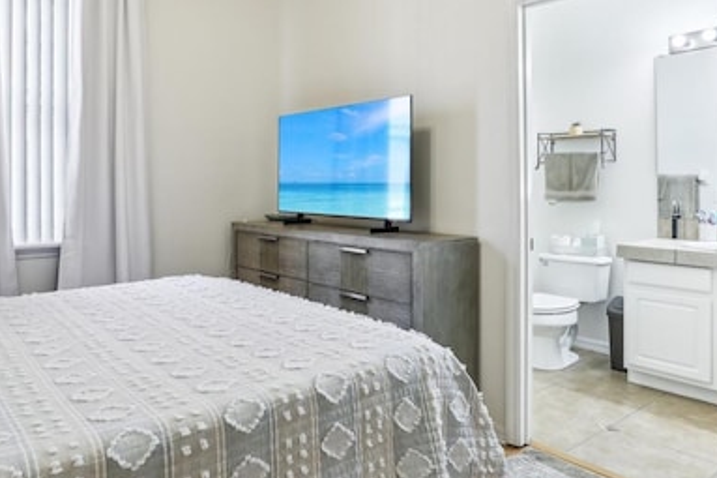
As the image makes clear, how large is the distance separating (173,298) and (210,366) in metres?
0.86

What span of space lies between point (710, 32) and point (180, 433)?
3999 millimetres

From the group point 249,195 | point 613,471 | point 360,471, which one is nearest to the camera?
point 360,471

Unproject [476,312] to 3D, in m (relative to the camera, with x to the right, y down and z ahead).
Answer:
(0.56, 0.35, 3.00)

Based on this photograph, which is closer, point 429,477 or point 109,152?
point 429,477

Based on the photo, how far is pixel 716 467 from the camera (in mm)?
2826

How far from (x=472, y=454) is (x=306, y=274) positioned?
167 cm

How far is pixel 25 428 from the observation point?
1065 millimetres

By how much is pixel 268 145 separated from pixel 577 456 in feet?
8.61

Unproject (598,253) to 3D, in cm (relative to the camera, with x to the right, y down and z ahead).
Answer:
(164, 8, 435)

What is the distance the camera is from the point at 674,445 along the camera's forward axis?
304 centimetres

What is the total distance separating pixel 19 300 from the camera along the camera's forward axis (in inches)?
84.4

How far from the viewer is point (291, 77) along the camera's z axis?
4.02 meters

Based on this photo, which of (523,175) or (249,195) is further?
(249,195)

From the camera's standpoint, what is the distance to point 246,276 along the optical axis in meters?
3.70

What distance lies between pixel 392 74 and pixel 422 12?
1.25 feet

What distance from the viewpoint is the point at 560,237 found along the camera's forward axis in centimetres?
449

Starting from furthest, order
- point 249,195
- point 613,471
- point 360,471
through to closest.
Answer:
point 249,195 → point 613,471 → point 360,471

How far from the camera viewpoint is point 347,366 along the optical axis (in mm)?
1510

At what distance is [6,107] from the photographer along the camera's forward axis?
9.33 feet

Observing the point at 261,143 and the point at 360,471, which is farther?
the point at 261,143

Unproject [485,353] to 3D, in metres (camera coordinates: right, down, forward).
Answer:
(0.60, 0.56, 3.02)

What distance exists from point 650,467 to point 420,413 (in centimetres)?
169
